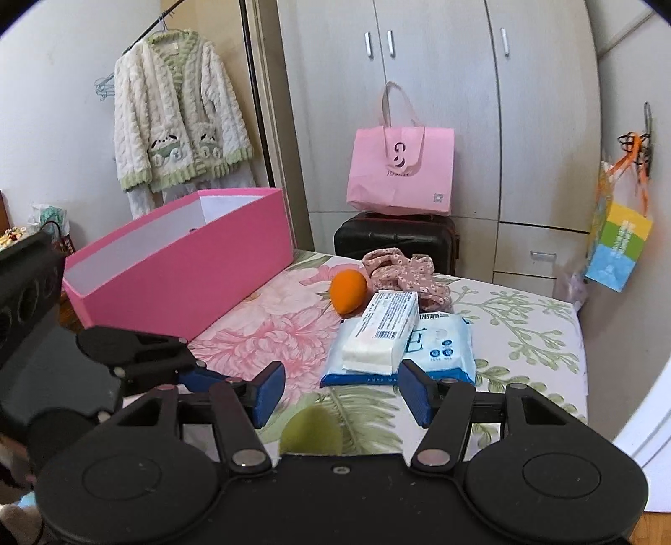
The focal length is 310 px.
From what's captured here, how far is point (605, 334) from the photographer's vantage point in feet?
1.98

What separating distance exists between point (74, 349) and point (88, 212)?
158.1 centimetres

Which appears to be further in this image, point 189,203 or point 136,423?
point 189,203

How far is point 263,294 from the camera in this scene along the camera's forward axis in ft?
1.26

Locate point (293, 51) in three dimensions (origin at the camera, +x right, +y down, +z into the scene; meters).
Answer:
(-0.164, -0.860, 0.835)

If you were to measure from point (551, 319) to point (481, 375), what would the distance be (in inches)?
4.98

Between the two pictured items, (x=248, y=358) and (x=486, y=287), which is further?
(x=486, y=287)

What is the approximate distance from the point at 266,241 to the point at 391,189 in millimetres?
582

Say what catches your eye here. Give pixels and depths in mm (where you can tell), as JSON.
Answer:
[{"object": "black suitcase", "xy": [394, 241]}, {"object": "colourful bag", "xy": [619, 247]}, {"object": "pink bag", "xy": [401, 172], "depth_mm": 839}, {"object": "pink box", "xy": [180, 260], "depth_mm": 284}]

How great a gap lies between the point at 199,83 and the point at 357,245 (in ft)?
3.00

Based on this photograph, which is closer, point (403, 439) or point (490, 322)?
point (403, 439)

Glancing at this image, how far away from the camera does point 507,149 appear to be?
0.78 m

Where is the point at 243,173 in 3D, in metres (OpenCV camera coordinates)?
(-0.420, -0.538, 1.245)

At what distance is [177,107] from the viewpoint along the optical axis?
875mm

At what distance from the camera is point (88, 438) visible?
0.160 feet

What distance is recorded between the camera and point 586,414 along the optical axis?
0.18m

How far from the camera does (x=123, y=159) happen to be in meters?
0.81

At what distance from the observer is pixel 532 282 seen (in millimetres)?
968
